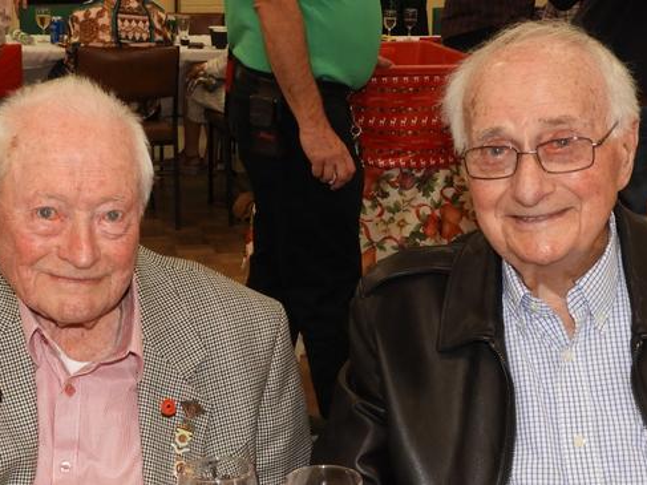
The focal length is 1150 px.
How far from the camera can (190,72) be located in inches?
278

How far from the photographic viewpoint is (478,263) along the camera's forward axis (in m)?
2.03

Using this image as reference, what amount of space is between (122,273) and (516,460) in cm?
71

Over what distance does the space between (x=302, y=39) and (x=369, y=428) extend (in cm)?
150

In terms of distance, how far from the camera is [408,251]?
2.08m

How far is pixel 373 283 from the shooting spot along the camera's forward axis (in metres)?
2.03

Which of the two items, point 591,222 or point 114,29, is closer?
point 591,222

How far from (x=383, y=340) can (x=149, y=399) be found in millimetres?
413

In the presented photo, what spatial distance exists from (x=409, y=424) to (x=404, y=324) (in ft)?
0.60

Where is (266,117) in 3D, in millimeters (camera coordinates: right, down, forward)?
(-164, -358, 3292)

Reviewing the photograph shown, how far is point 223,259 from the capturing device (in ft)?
19.6

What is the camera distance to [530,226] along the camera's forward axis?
1.88 metres

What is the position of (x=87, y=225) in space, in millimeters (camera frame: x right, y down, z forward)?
(-383, -28, 1853)

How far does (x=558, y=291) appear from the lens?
1968 mm

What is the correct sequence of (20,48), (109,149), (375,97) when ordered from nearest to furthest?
1. (109,149)
2. (375,97)
3. (20,48)

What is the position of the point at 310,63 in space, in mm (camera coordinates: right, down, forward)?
(-37, -504, 3230)

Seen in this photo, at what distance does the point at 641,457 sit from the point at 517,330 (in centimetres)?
29

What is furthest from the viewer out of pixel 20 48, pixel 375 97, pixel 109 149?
pixel 20 48

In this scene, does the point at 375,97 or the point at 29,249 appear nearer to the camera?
the point at 29,249

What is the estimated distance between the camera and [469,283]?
201cm

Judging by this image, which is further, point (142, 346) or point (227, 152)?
point (227, 152)

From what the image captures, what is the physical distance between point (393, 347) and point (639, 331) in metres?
0.40

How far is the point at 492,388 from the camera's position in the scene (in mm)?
1895
